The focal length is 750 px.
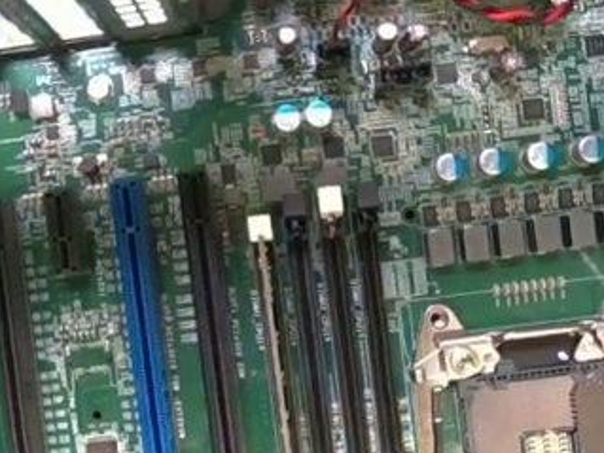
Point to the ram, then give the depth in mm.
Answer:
(277,357), 224 mm

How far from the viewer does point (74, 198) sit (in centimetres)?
22.0

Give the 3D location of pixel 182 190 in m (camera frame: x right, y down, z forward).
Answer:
(-0.035, -0.010, 0.217)

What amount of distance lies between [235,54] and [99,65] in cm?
4.2

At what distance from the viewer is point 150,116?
227 millimetres

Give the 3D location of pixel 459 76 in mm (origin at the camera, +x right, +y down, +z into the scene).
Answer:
(47, -45, 231)

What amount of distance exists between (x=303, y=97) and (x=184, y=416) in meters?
0.104

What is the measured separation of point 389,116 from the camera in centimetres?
23.0

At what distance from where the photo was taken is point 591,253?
231mm

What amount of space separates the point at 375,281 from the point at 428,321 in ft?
0.070

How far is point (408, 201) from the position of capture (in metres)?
0.229

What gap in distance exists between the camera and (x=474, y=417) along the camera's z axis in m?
0.227

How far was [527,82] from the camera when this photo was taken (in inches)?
9.12

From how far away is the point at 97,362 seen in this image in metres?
0.224

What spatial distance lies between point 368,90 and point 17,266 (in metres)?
0.120
